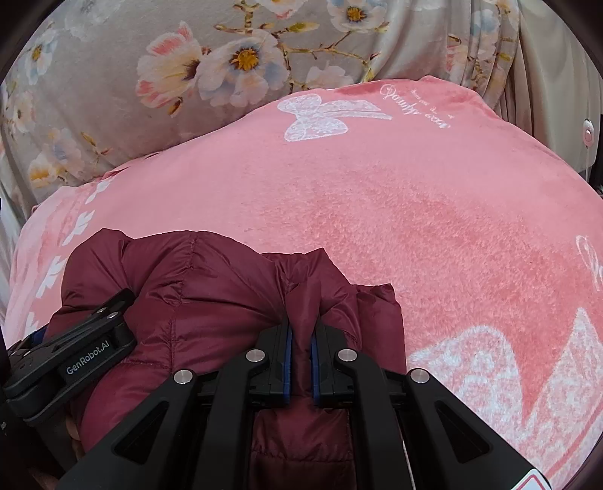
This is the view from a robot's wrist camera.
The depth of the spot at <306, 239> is 0.187 metres.
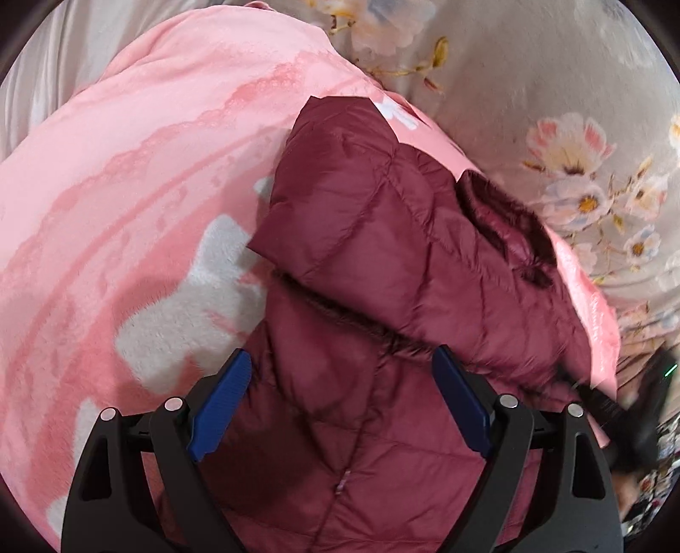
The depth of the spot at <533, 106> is 0.298 metres.
